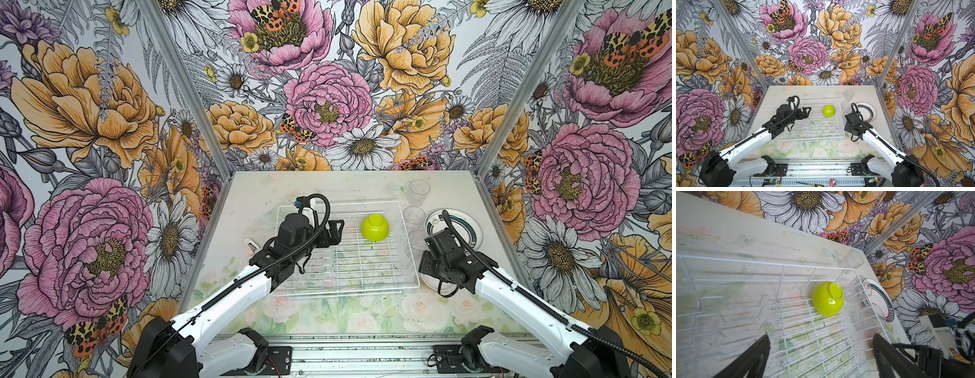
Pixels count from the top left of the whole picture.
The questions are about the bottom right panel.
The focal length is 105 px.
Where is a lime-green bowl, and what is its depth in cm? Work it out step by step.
Location: (827, 303)
Opposite edges: (811, 299), (844, 299)
Span in the image = 844 - 811 = 33 px
Actual span ≈ 9.8 cm
Depth = focal length · actual span / span in the image = 105 · 9.8 / 33 = 31.2 cm
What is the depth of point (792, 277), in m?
0.36
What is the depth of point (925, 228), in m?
0.56
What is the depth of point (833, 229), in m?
0.58
